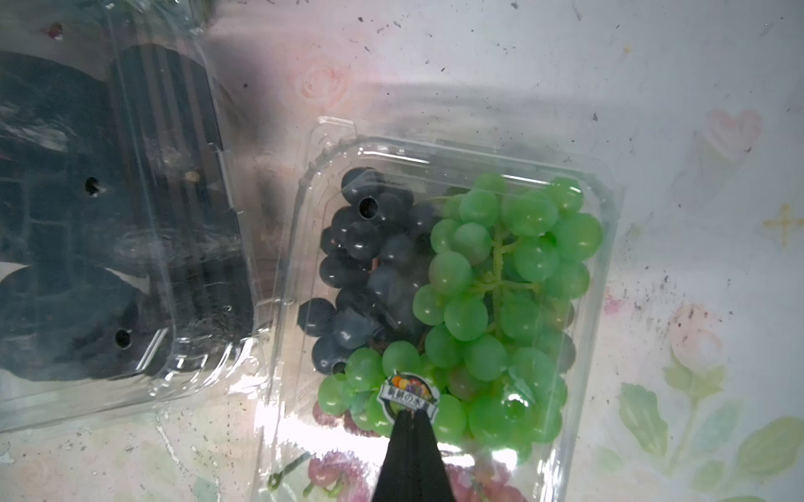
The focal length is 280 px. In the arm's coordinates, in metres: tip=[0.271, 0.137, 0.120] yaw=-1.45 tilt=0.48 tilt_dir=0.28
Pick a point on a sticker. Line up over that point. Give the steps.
Sticker: pixel (410, 393)
Spot straight below the gripper: (411, 396)
Gap right in the image ≈ 0.000 m
Gap up in the image ≈ 0.001 m
Image right, in the arm's axes = (cos(yaw), sin(yaw)) = (cos(-1.45), sin(-1.45)) = (0.121, -0.993)
Image up, in the arm's axes = (-sin(yaw), cos(yaw)) = (0.993, 0.121)
Move = gap right × image right + gap up × image up = 0.000 × (0.121, -0.993) + 0.001 × (0.993, 0.121) = (0.001, 0.000) m
New position = tip + move = (0.271, 0.137) + (0.001, 0.000) = (0.272, 0.137) m
Distance to move = √(0.001² + 0.000²) = 0.001 m
Lined up to begin with (within 0.02 m)? 0.001 < 0.02, so yes
